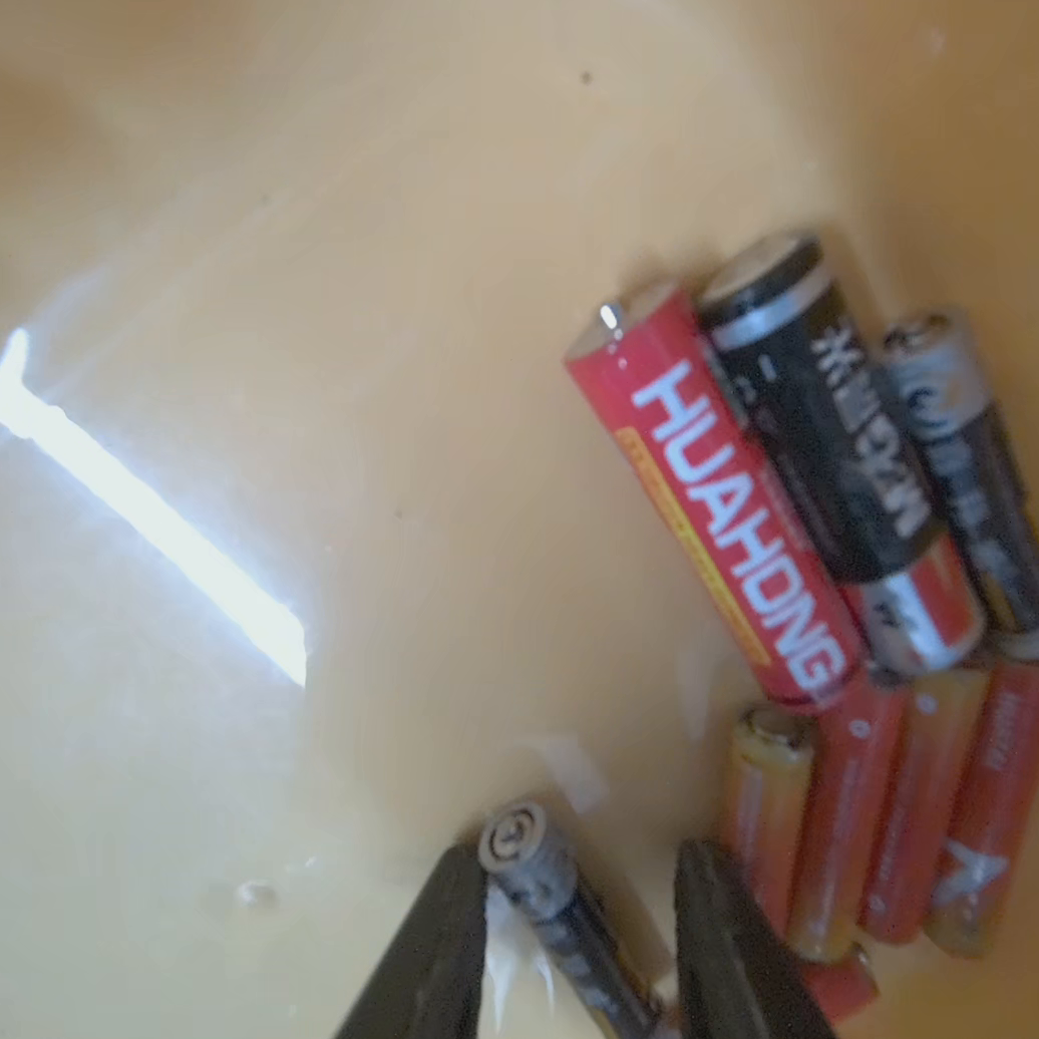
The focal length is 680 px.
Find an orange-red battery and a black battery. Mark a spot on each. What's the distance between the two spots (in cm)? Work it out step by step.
Orange-red battery: pixel (947, 695), depth ~ 8.2 cm
Black battery: pixel (934, 365), depth ~ 7.0 cm
Difference across the image ~ 3.6 cm
Depth difference = 8.2 - 7.0 = 1.2 cm
Distance = sqrt(difference across the image**2 + depth difference**2) = sqrt(3.6**2 + 1.2**2) = 3.8 cm
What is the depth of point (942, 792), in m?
0.087
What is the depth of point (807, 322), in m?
0.066
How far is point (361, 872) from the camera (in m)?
0.094
